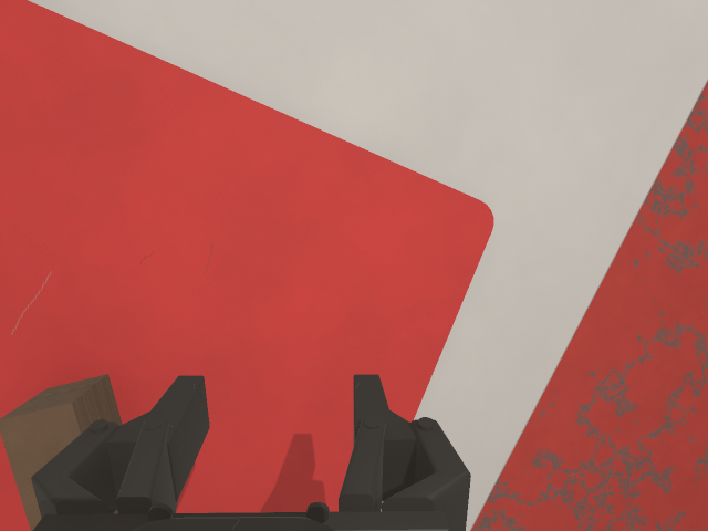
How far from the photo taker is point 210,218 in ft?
0.78

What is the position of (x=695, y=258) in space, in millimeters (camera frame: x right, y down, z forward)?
(762, -16, 1062)

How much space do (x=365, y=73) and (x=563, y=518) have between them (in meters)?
1.17

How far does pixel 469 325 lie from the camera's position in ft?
0.85

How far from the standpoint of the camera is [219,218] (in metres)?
0.24

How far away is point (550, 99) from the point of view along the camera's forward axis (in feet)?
0.83

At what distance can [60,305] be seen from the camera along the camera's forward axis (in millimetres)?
231

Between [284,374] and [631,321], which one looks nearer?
[284,374]

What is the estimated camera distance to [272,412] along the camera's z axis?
24.8 centimetres

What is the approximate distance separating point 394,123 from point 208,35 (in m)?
0.10

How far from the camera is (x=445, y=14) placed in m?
0.24

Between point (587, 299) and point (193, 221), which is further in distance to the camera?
point (587, 299)

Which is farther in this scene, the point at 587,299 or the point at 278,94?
the point at 587,299

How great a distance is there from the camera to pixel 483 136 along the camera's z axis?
25.2 centimetres

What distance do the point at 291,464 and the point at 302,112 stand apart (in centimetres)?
18.3

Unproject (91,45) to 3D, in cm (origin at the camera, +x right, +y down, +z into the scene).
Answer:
(-12.3, -10.3, 22.3)

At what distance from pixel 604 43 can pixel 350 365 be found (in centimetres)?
22.0
